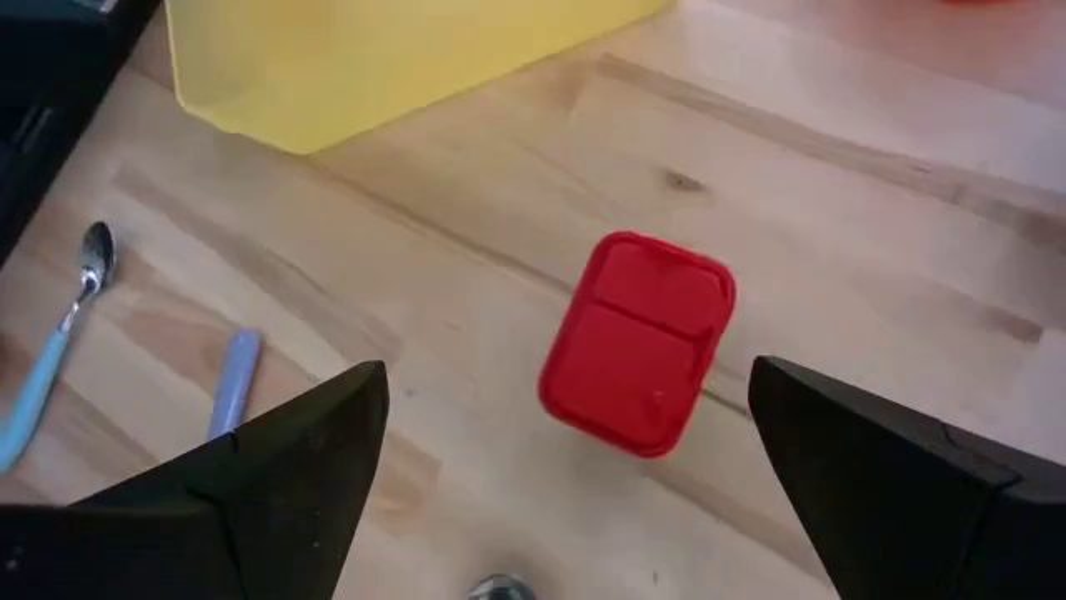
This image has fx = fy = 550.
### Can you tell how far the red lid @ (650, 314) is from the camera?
about 170 millimeters

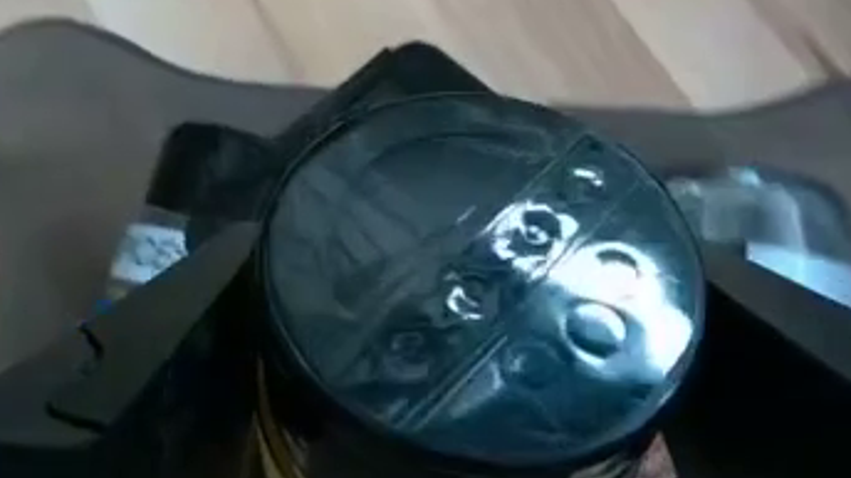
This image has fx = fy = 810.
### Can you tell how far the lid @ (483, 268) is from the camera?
about 81 millimeters

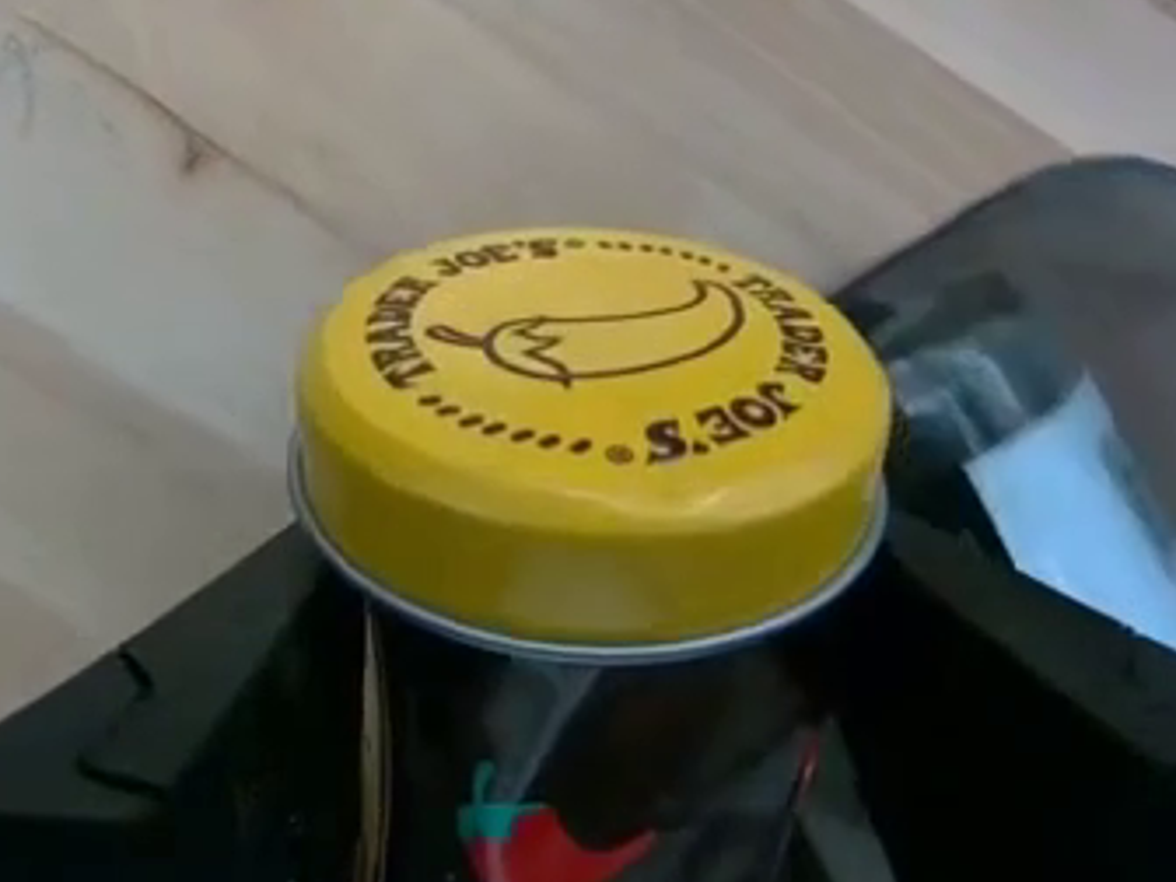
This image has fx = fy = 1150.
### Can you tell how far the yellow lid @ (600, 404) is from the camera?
about 80 millimeters

